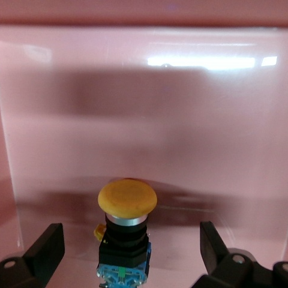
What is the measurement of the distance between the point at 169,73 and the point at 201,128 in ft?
0.138

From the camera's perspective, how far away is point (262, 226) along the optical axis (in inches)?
6.78

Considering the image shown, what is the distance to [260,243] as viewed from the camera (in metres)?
0.177

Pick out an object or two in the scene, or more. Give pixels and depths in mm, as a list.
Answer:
- pink bin [152,120]: 160 mm
- button [126,225]: 154 mm

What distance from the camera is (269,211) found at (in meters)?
0.168

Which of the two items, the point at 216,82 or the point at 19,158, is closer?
the point at 216,82

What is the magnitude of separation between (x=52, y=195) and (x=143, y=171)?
7.8 centimetres

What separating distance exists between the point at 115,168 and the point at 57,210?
6.4cm

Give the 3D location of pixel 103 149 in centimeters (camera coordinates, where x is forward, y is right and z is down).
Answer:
(17.0, -2.9, 0.4)

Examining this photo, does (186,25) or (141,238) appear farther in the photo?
(141,238)

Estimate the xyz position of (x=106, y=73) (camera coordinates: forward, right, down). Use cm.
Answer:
(15.4, -2.5, -4.7)

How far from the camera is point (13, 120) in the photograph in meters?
0.171

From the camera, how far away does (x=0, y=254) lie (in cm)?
18.7

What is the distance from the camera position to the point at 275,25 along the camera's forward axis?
127 mm

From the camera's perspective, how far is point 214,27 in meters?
0.134

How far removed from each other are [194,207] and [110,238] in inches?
2.56

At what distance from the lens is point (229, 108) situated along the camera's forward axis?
0.151 m

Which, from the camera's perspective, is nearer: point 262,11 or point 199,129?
point 262,11
